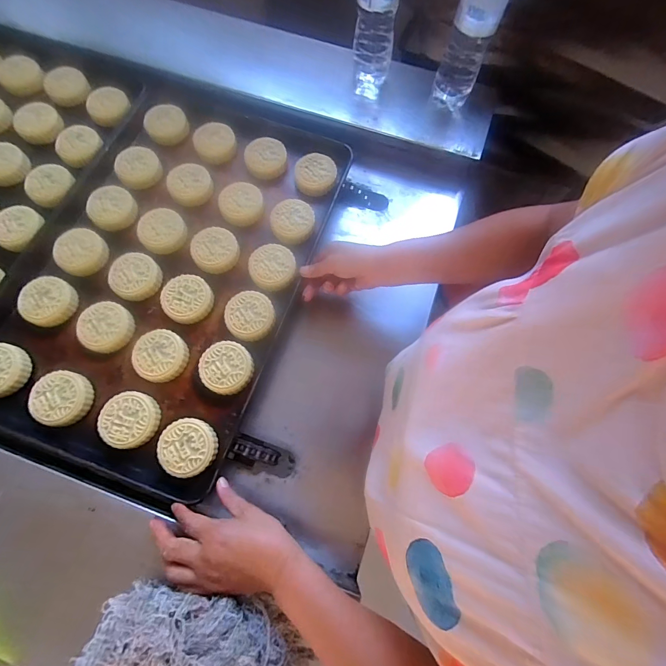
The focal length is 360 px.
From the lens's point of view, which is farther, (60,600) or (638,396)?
(60,600)

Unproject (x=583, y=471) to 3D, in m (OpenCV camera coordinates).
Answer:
(0.130, 0.072, 0.188)

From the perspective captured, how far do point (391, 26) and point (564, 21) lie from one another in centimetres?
36.7

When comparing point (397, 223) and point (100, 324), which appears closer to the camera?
point (100, 324)

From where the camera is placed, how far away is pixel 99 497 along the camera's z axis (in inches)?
16.78

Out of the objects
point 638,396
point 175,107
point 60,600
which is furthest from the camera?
point 175,107

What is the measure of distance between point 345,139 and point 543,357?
0.54m

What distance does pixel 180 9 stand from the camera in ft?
2.05

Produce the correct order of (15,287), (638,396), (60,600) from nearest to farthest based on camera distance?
(638,396) < (60,600) < (15,287)

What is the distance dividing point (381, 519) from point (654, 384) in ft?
0.73

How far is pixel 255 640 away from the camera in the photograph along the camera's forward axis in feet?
1.21

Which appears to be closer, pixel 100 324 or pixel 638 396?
pixel 638 396

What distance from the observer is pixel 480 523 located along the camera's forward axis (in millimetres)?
216

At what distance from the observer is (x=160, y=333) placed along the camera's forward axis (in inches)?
19.49

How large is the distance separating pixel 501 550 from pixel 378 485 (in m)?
0.14

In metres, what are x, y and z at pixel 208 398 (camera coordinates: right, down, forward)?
(-0.176, 0.091, 0.499)

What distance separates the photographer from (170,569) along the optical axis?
0.37 metres

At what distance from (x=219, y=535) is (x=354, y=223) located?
0.49 m

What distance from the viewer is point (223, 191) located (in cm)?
56.8

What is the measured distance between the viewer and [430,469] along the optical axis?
25.6 centimetres

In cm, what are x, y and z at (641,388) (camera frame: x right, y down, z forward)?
(15.2, 2.7, 17.9)

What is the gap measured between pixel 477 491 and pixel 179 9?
0.87 meters

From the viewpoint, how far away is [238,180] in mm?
590
